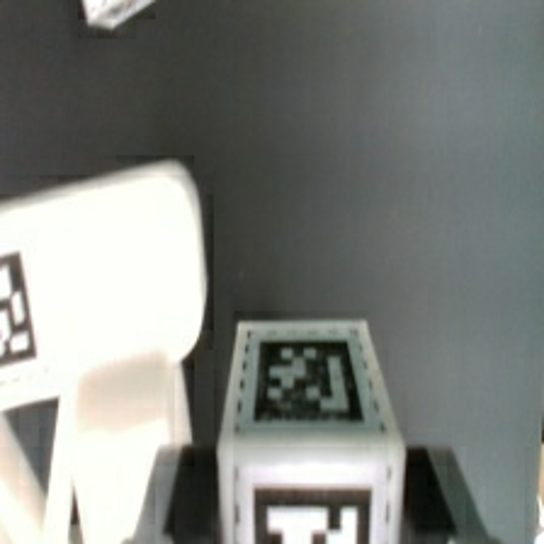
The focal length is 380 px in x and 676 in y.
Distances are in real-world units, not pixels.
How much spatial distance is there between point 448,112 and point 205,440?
0.572 feet

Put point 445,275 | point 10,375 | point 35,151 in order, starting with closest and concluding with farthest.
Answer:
1. point 10,375
2. point 35,151
3. point 445,275

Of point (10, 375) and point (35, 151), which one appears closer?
point (10, 375)

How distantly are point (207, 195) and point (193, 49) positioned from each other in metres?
0.042

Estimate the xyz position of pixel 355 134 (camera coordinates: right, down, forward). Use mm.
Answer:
(43, -41, 209)

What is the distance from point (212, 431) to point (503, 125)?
0.634 ft

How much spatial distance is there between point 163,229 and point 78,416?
0.043 meters

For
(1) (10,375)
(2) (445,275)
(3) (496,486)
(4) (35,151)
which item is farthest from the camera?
(3) (496,486)

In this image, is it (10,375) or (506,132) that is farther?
(506,132)

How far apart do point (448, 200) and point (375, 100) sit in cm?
5.5

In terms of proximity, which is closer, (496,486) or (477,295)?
(477,295)

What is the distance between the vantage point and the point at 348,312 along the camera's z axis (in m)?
0.225

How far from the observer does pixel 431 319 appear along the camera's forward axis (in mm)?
230

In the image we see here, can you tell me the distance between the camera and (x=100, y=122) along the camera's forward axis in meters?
0.197

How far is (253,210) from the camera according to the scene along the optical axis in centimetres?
21.0

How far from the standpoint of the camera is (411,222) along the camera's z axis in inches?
8.63

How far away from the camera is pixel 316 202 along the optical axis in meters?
0.213

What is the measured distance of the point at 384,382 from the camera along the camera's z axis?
0.768 ft

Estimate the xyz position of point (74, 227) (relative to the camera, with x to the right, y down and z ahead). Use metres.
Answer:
(-0.062, -0.007, 0.119)

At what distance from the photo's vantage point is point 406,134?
211mm

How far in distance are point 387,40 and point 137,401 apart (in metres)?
0.159

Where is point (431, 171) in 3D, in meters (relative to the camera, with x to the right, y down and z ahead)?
(0.087, -0.030, 0.215)

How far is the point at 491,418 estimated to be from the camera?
9.63 inches
